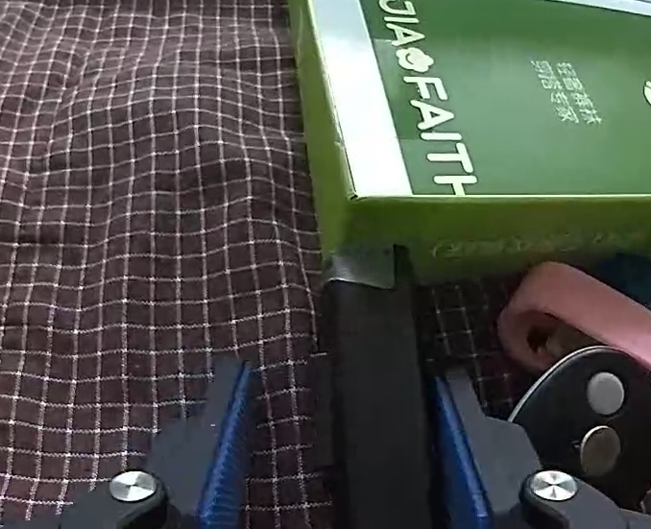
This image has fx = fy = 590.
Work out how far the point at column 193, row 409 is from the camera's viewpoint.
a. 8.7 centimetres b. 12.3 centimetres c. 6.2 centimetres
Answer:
b
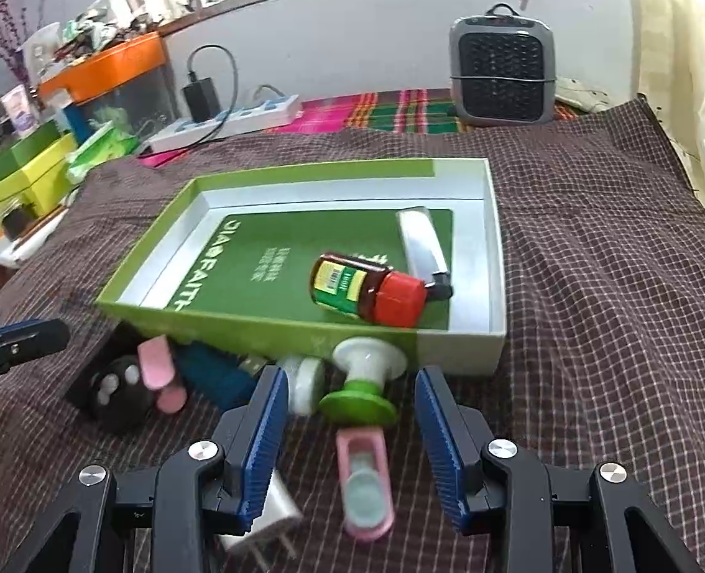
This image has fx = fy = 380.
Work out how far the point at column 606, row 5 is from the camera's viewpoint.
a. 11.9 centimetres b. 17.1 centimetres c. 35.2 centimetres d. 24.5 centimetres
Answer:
c
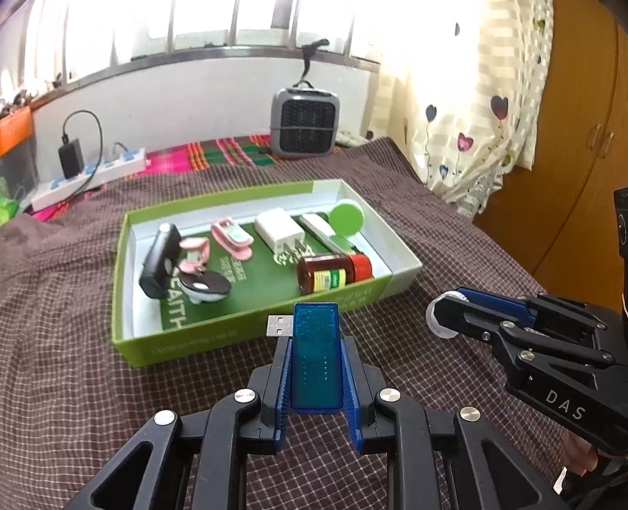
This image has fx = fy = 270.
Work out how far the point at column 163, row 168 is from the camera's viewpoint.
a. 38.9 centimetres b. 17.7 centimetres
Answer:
a
